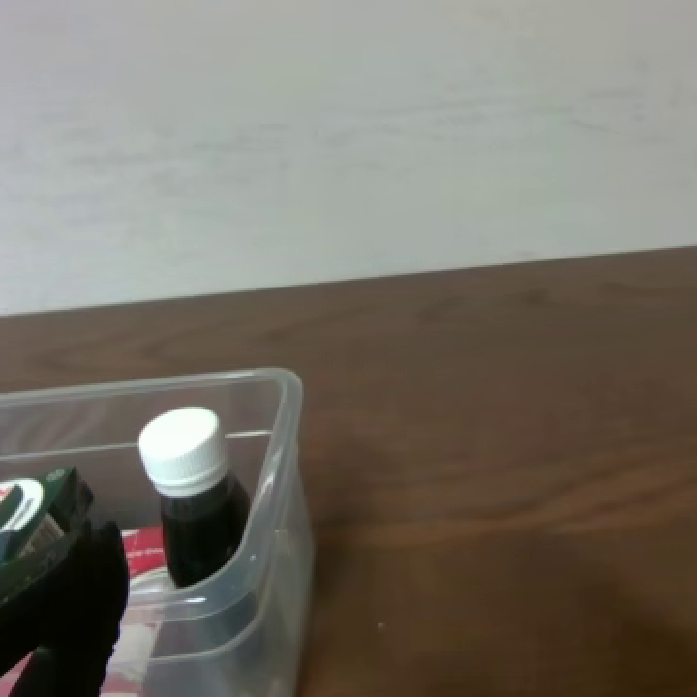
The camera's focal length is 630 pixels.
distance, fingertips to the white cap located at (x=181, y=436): 158 millimetres
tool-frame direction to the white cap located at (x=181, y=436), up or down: down
